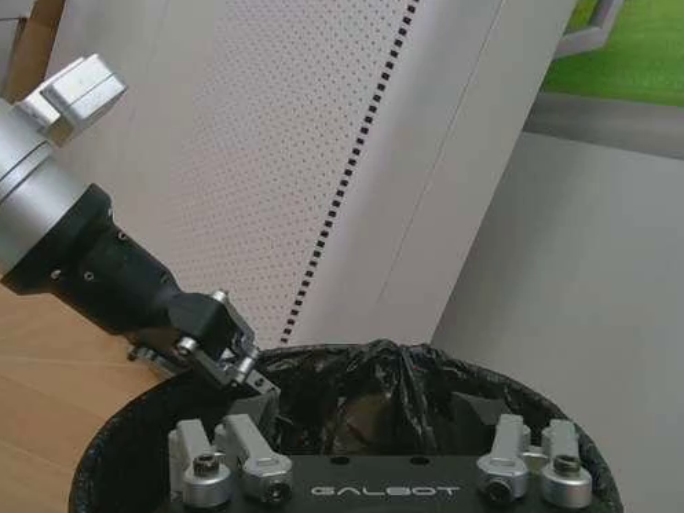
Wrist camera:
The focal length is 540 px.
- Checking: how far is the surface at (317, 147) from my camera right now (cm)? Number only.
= 74.3
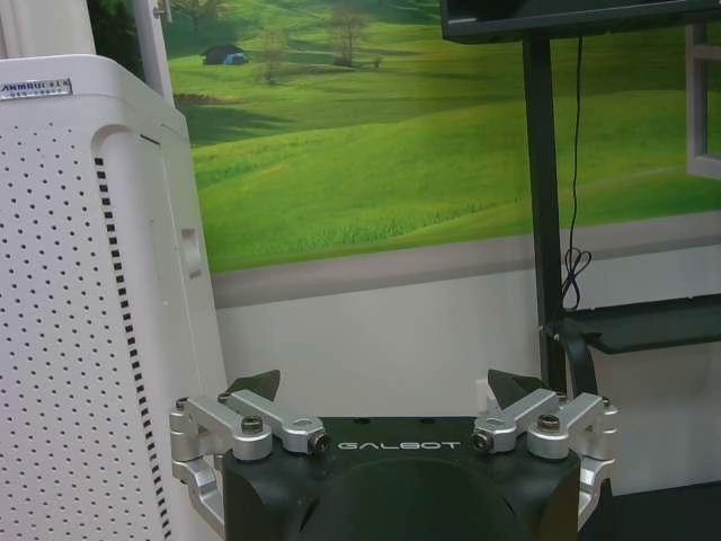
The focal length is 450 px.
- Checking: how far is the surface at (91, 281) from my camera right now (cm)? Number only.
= 48.1
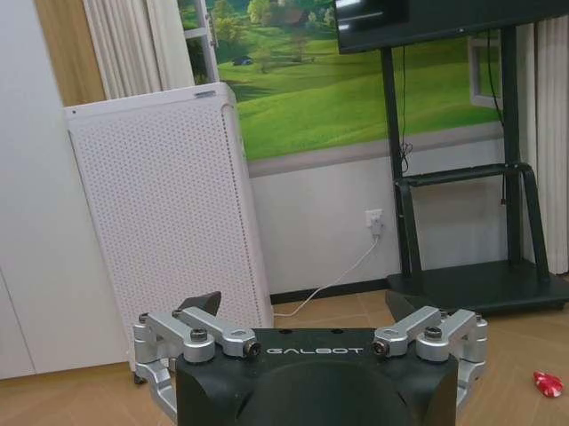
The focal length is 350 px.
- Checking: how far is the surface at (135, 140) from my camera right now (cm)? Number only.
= 119.8
